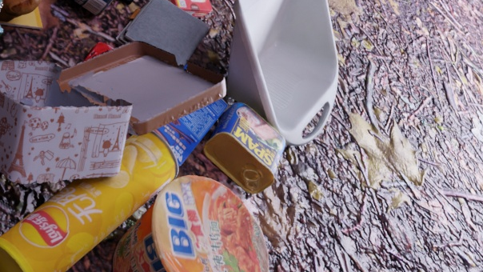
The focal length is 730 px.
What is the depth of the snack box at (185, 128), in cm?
99.3
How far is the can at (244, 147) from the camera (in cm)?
101.3
